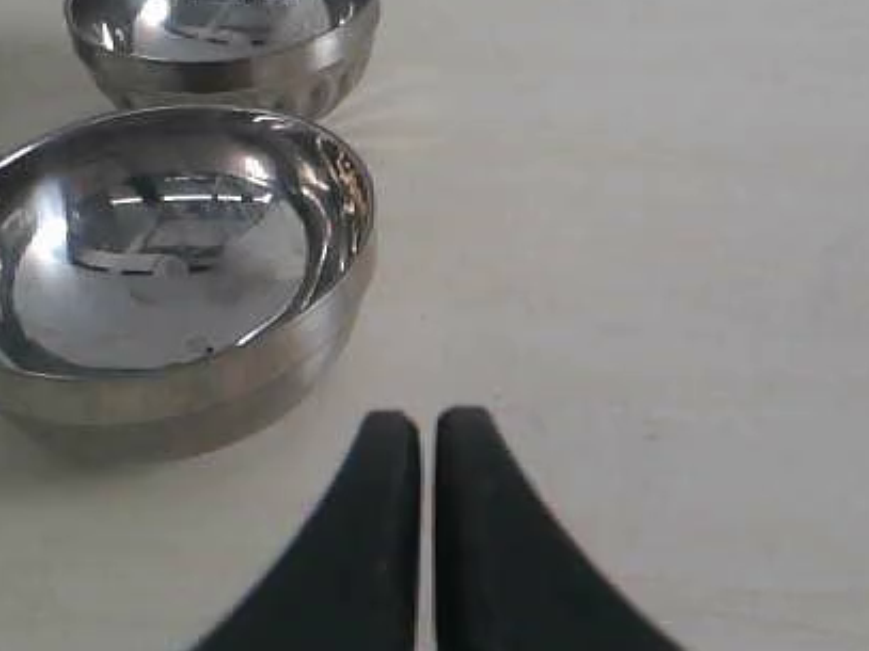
[request] Would you need to add to the smaller steel bowl at (227, 13)'s x-coordinate to reach the centre's x?
[reply] Yes
[request] Suppose the smaller steel bowl at (227, 13) gets flicked horizontally so it leaves the picture as soon as possible. Does it go left or right?
[reply] Left
